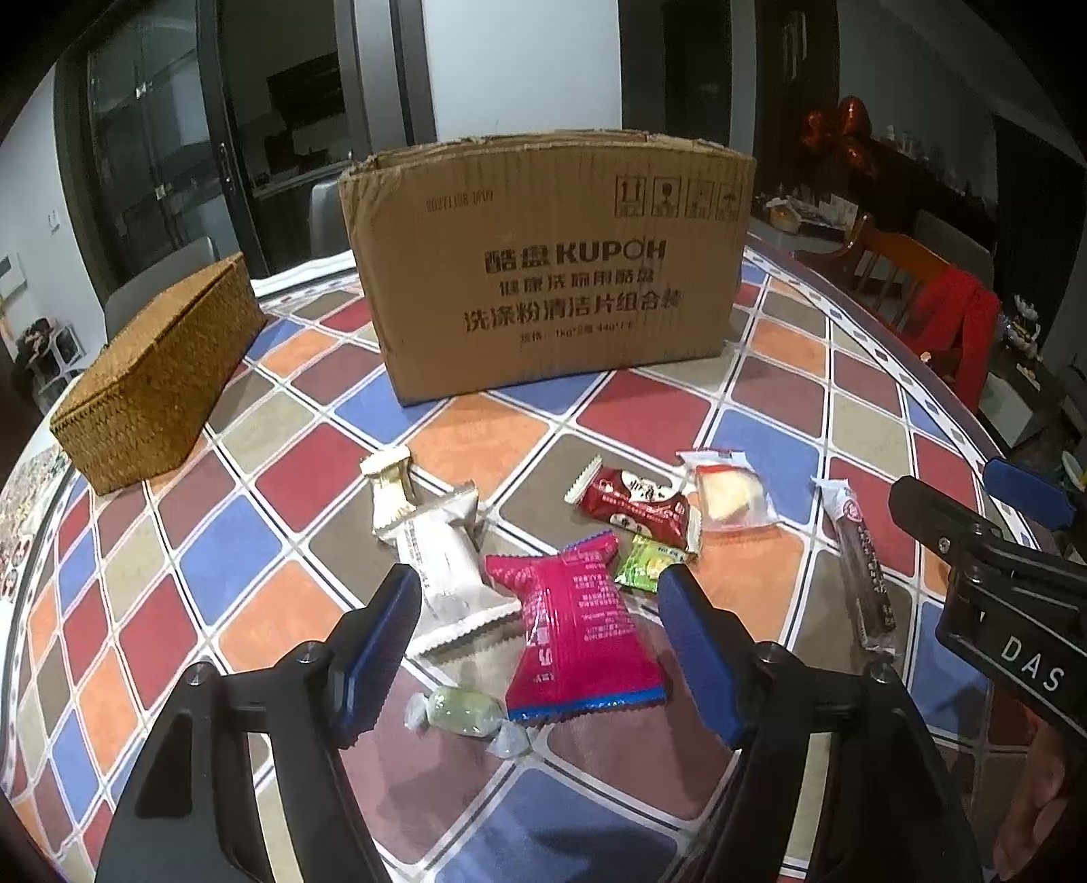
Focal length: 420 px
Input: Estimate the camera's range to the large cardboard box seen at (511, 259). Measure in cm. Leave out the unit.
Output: 20.0
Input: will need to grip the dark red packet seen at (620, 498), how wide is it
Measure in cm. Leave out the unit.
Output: 2.5
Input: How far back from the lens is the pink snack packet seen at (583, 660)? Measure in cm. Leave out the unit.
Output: 13.0
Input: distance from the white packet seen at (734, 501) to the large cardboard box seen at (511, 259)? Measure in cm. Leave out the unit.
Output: 16.7
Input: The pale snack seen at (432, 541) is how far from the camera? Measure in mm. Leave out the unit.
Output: 162
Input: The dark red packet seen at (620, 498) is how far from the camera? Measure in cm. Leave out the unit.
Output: 18.3
